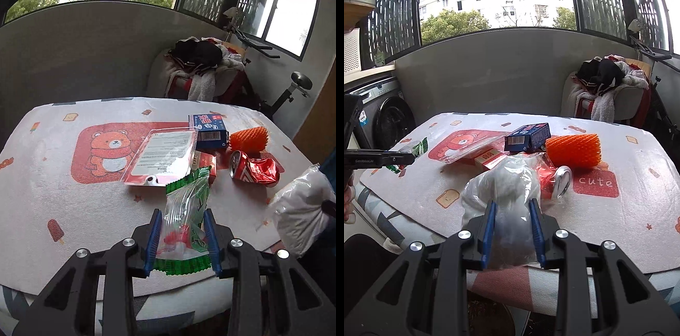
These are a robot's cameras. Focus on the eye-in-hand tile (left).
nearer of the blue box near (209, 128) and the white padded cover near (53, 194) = the white padded cover
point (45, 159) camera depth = 25 centimetres
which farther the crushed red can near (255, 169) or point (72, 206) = the crushed red can near (255, 169)
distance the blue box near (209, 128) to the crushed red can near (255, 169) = 13 centimetres
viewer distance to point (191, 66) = 90 centimetres
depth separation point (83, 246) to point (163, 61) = 82 centimetres
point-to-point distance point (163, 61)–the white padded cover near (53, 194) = 115 centimetres
